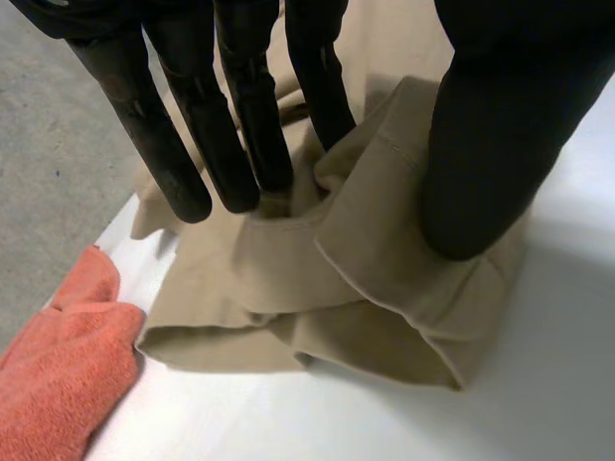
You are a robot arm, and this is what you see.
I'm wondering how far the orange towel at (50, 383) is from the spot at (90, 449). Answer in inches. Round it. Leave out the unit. 2
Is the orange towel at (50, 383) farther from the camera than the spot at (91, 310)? No.
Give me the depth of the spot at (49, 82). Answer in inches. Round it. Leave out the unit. 21
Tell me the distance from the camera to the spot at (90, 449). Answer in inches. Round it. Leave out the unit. 9
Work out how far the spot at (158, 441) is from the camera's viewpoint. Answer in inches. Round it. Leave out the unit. 7
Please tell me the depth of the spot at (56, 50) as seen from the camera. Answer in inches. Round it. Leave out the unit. 21
